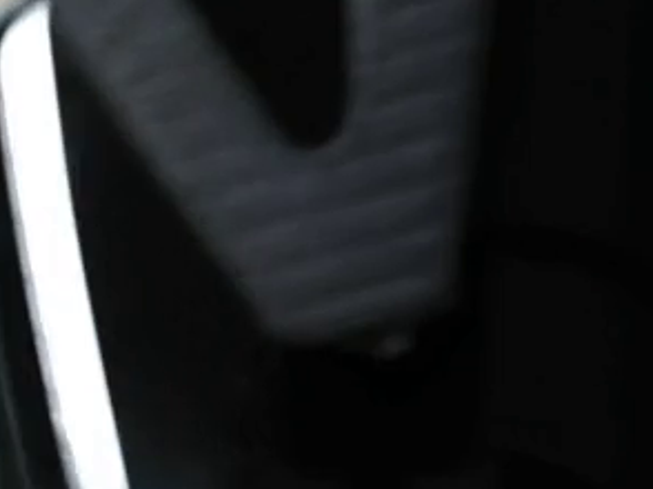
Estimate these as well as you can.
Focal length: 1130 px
pixel [176, 70] depth value (cm) = 8.6
viewer distance to pixel [16, 187] (cm) = 9.6
distance between pixel [63, 423] and pixel [314, 225] (cm) = 2.9
measured distance pixel [136, 7] to pixel [121, 141] (cm) = 1.4
